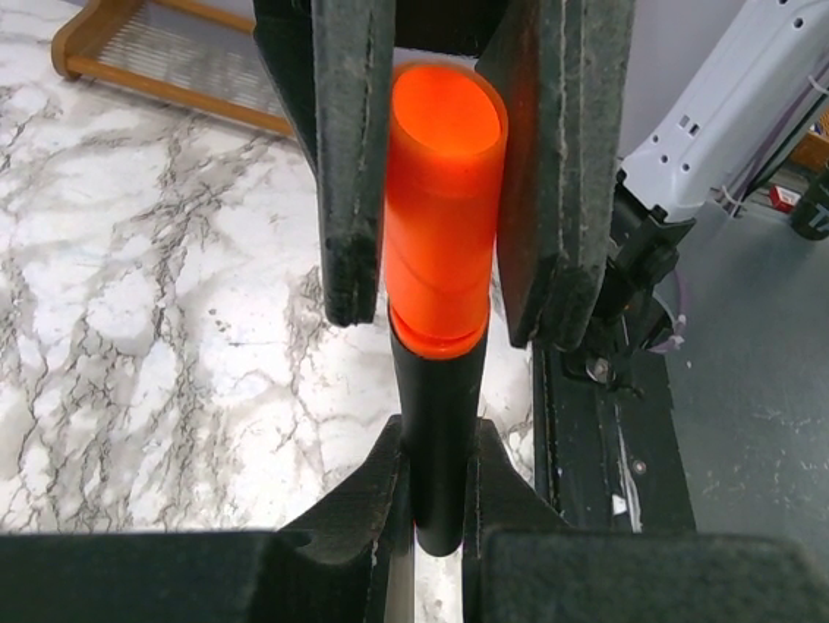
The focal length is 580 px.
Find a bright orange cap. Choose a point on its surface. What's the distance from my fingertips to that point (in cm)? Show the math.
Where the fingertips would meet: at (447, 431), depth ≈ 14.9 cm
Bright orange cap: at (447, 113), depth ≈ 6.8 cm
Forward = object depth − fingertip depth = 6.8 − 14.9 = -8.1 cm
Right of the fingertips ≈ 0.4 cm
Down from the fingertips ≈ -4.8 cm
Straight-line distance = √(forward² + right² + down²) = √((-8.1)² + 0.4² + (-4.8)²) = 9.4 cm
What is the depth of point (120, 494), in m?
0.35
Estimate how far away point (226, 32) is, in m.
0.67
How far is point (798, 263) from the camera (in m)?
0.79
